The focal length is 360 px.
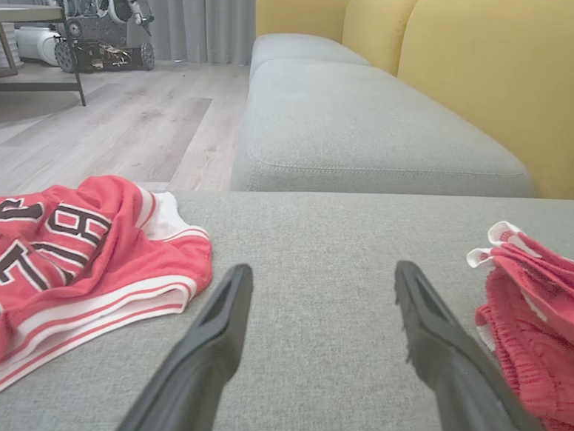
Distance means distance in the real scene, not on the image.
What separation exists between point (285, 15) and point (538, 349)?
289.0 cm

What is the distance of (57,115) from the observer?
190.3cm

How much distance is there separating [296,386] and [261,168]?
1.502 feet

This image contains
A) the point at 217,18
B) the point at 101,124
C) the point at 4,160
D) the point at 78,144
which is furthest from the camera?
the point at 217,18

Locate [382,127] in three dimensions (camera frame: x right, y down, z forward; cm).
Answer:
(18.7, -17.0, 70.3)

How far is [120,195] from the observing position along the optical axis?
0.312 m

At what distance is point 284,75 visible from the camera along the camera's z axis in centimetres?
114.5

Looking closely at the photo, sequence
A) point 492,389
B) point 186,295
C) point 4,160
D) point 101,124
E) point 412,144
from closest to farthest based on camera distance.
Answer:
point 492,389
point 186,295
point 412,144
point 4,160
point 101,124

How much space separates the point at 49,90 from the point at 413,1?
1950mm

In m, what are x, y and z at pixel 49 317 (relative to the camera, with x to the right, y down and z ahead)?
(-0.140, 0.060, 0.220)

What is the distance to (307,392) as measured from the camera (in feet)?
0.639

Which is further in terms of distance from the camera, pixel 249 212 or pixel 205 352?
pixel 249 212

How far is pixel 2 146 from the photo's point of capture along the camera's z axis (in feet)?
4.937

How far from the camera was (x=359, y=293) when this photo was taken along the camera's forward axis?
0.263 m

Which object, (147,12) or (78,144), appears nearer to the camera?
(78,144)

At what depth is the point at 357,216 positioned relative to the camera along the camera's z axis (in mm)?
379

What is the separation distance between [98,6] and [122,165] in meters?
2.218

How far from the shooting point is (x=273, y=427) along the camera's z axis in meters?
0.179

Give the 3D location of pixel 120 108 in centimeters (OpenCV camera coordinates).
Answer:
(-88.5, -56.8, 205.3)

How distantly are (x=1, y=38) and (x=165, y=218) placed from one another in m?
3.093

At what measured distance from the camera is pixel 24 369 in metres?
0.211

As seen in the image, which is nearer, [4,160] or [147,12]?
[4,160]

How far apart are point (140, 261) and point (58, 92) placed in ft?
8.123
